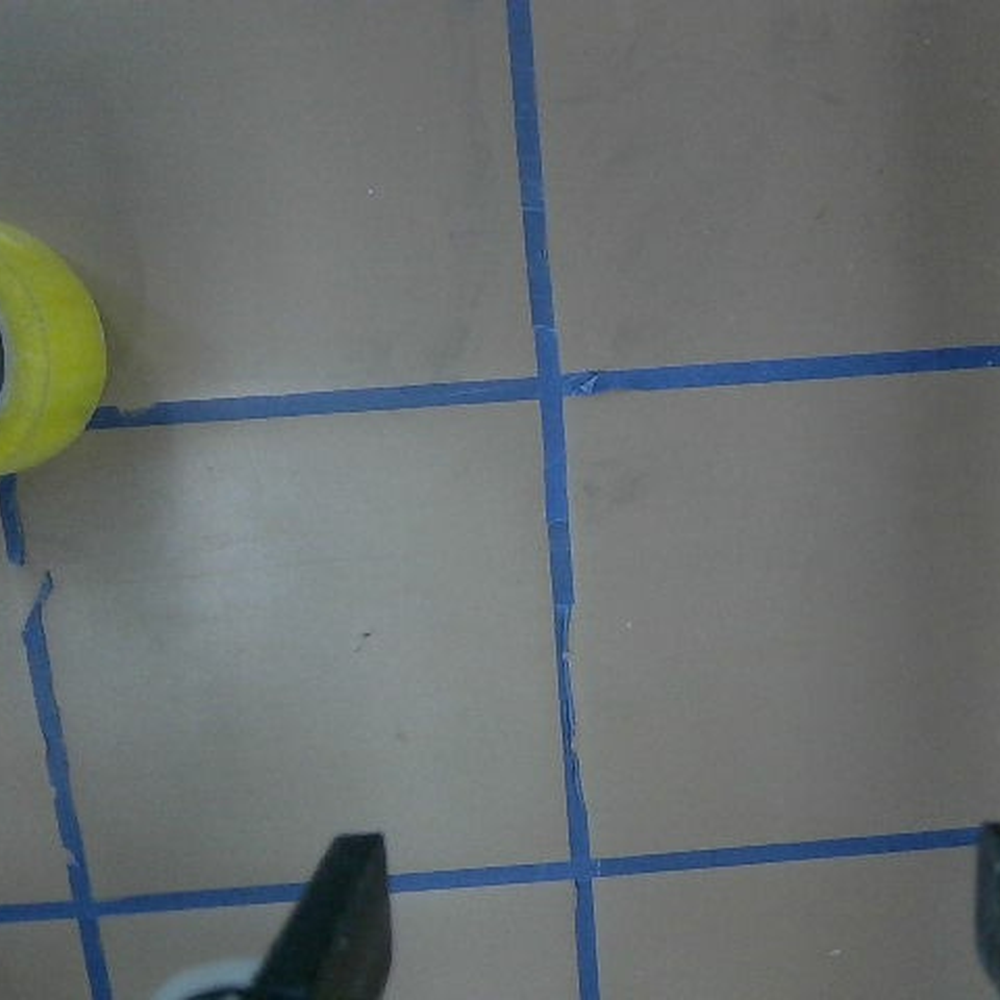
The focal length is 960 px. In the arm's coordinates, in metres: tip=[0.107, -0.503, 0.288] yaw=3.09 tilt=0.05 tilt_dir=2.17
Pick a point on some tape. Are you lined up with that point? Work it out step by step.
Tape: at (32, 355)
Going straight down, the gripper lands at: (612, 541)
Offset right in the picture ≈ -0.226 m
Offset up in the picture ≈ 0.088 m
Picture right, in the arm's axes = (cos(yaw), sin(yaw)) = (cos(3.09), sin(3.09)) = (-0.999, 0.052)
Picture up, in the arm's axes = (-sin(yaw), cos(yaw)) = (-0.052, -0.999)
Move = offset right × picture right + offset up × picture up = -0.226 × (-0.999, 0.052) + 0.088 × (-0.052, -0.999) = (0.221, -0.100) m
Goal = tip + move = (0.107, -0.503) + (0.221, -0.100) = (0.328, -0.603) m
Distance to move = √(0.221² + (-0.100)²) = 0.243 m
Lined up (within 0.02 m)? 0.243 ≥ 0.02, so no
